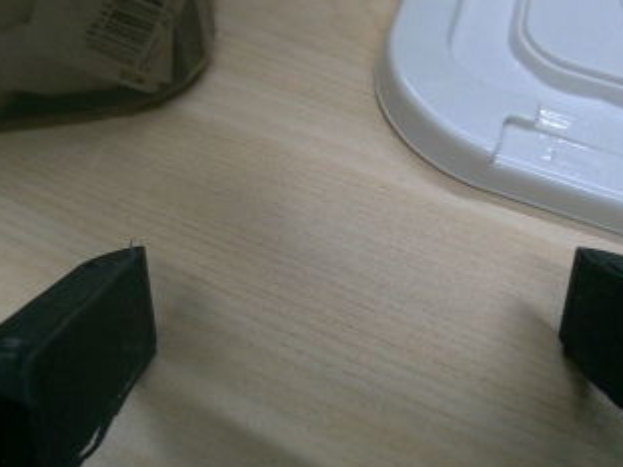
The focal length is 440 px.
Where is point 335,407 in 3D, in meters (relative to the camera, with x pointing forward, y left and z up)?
(0.091, -0.005, -0.037)

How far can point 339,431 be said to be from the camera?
0.089 meters

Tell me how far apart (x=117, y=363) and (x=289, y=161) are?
7.0cm

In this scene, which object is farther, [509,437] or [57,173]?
[57,173]

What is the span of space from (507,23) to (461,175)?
52mm

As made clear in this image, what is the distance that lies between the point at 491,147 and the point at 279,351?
71 millimetres

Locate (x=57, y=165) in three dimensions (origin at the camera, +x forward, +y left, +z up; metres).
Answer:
(0.121, 0.071, 0.019)

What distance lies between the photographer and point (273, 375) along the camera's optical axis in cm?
9.4

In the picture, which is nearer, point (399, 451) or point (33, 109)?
point (399, 451)

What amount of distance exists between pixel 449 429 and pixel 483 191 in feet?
0.199

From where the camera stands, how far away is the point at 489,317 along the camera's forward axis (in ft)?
0.326

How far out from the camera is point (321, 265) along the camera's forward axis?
10.6 centimetres

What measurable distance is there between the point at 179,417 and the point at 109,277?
0.040 metres

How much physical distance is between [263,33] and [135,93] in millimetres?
48

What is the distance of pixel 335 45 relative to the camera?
0.141 meters

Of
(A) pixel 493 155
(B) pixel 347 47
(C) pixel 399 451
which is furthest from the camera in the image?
(B) pixel 347 47

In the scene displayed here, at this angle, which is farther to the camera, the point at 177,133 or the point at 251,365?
the point at 177,133

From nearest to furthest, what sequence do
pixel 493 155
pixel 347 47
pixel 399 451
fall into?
pixel 399 451 → pixel 493 155 → pixel 347 47

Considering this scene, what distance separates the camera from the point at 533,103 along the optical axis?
0.369 ft

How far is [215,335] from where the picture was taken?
3.88 inches

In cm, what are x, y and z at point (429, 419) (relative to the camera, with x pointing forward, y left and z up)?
(9.0, -2.5, -3.9)

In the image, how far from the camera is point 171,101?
0.431ft

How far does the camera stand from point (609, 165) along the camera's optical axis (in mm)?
106
